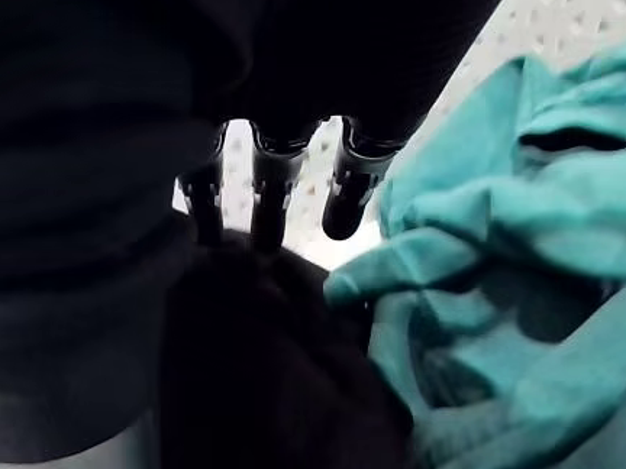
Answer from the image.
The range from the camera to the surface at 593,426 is 10.6 cm.
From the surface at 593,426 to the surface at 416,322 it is 5.7 cm.
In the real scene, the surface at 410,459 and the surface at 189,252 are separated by 8.8 cm, point to point.
